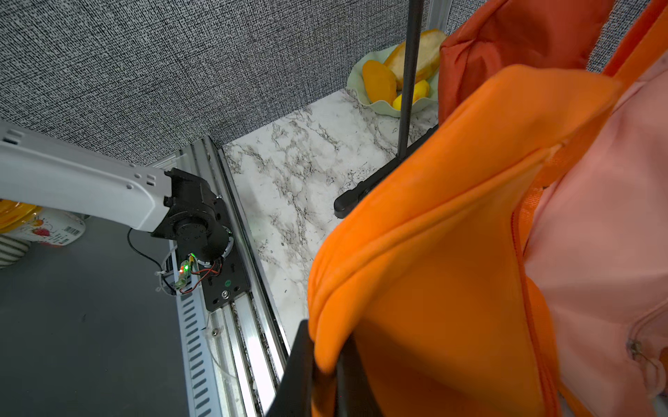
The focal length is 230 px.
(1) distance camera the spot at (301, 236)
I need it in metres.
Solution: 0.420 metres
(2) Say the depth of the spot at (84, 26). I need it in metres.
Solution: 0.395 metres
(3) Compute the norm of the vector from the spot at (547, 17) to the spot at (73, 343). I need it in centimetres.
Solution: 70.4 centimetres
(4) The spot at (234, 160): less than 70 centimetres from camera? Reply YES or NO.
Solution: YES
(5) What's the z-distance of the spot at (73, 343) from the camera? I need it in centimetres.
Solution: 37.6 centimetres
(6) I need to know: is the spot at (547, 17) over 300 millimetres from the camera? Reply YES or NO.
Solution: NO
